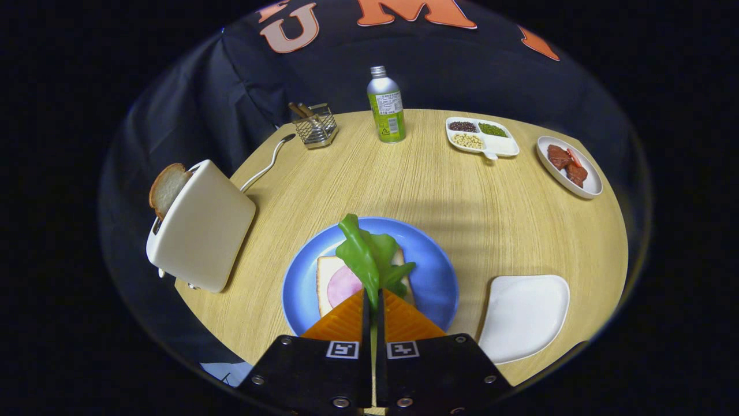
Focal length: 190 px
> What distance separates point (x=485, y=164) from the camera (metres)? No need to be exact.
Looks like 0.30 metres.
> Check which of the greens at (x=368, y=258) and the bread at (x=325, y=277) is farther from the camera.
Looks like the bread.
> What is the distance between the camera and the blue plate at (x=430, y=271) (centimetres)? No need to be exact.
Depth: 20 centimetres.
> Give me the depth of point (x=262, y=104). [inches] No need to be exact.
Roughly 26 inches.
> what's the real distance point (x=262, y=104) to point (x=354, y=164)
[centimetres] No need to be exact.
Just about 79 centimetres.
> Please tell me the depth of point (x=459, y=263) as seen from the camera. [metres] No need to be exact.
It's about 0.21 metres away.
